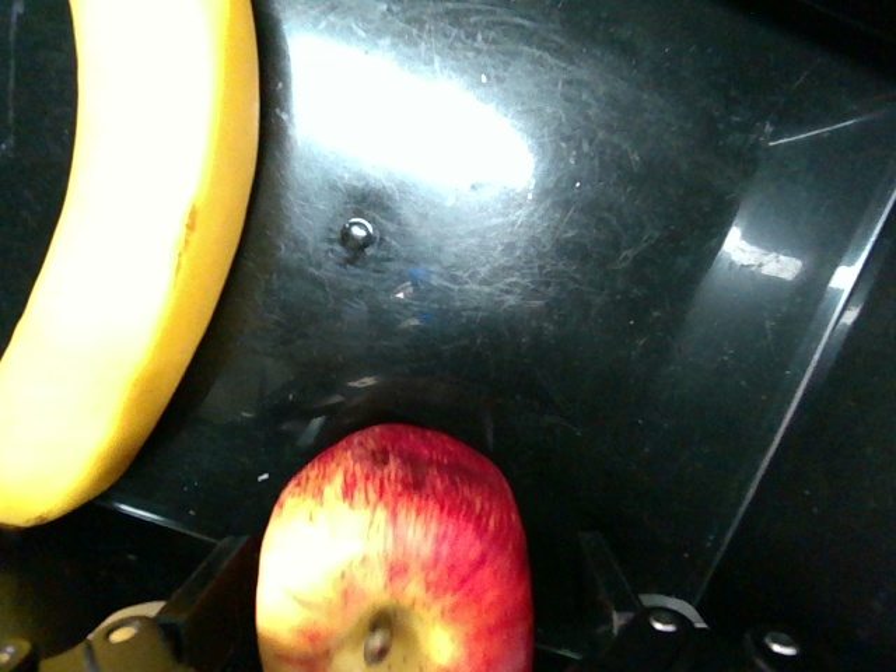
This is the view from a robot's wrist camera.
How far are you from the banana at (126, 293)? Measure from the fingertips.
4.2 inches away.
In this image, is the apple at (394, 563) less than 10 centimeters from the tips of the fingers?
yes
